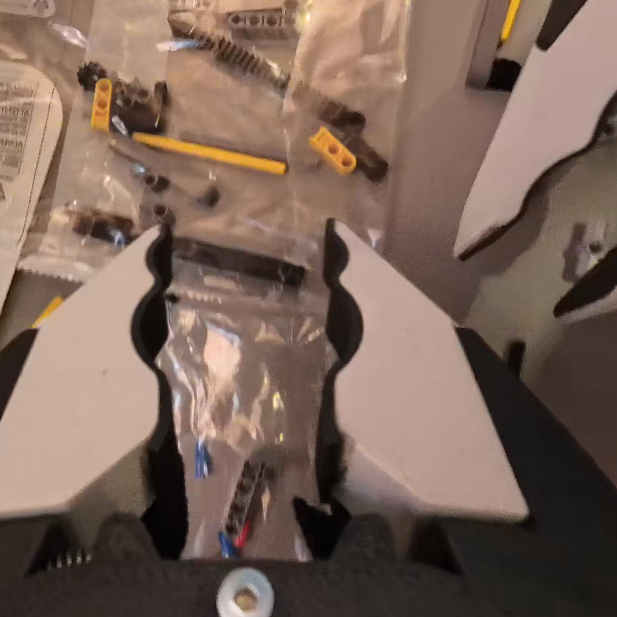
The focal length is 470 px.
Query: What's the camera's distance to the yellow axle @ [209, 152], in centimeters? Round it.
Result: 20 cm
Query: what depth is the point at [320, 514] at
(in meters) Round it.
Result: 0.19 m
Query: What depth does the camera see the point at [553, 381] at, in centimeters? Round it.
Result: 20 cm
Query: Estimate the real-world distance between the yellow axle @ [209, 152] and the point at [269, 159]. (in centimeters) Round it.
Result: 3 cm
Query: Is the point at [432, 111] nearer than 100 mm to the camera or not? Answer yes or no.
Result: no
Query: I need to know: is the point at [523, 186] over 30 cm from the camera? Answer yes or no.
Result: no
